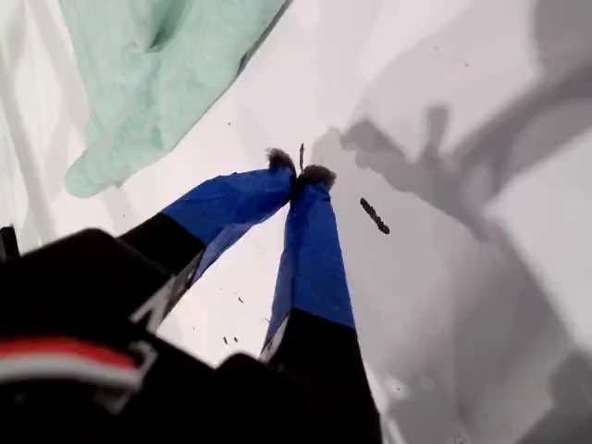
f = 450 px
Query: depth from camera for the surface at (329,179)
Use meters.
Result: I'd estimate 0.164 meters.
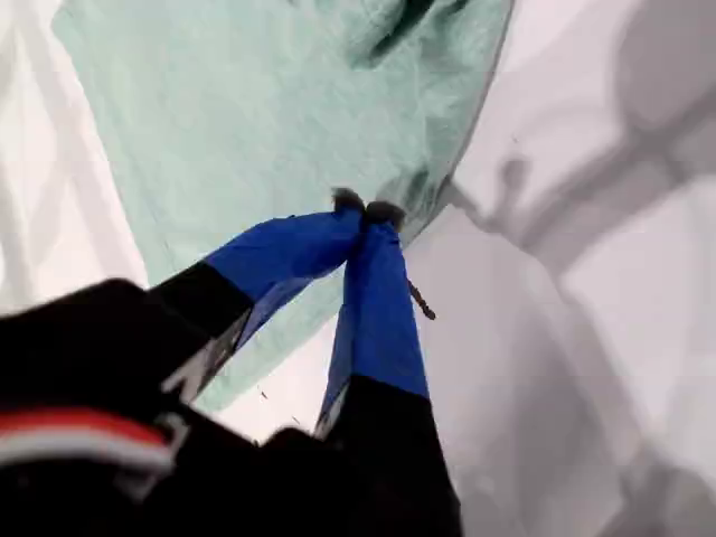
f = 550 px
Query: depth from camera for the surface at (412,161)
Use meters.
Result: I'd estimate 0.162 meters.
